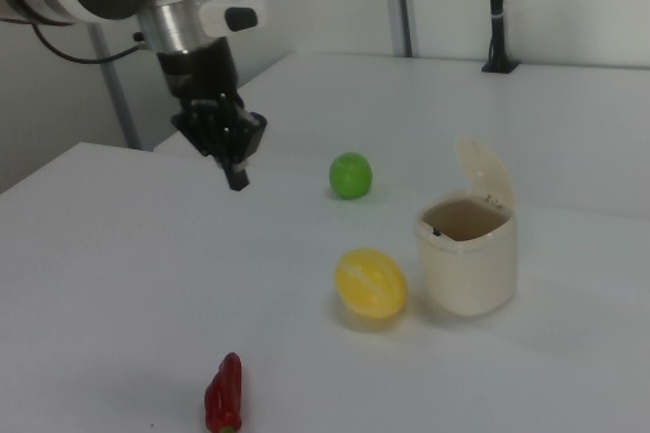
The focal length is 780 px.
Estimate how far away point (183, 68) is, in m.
0.794
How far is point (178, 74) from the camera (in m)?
0.800
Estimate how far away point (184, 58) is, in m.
0.797
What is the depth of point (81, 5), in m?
0.670
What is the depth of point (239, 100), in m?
0.835
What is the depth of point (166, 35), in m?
0.769
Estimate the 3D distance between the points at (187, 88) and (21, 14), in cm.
16.6
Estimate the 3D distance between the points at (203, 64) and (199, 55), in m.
0.010
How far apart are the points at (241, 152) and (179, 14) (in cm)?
16.3
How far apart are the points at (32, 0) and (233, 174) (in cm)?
27.9
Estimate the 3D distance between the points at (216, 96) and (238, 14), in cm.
9.2
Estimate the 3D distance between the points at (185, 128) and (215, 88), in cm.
9.4
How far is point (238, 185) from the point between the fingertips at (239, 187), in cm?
1.2
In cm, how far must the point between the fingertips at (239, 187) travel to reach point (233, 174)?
2.6
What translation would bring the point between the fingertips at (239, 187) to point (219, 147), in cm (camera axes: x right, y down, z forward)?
-1.7, -4.3, -3.3
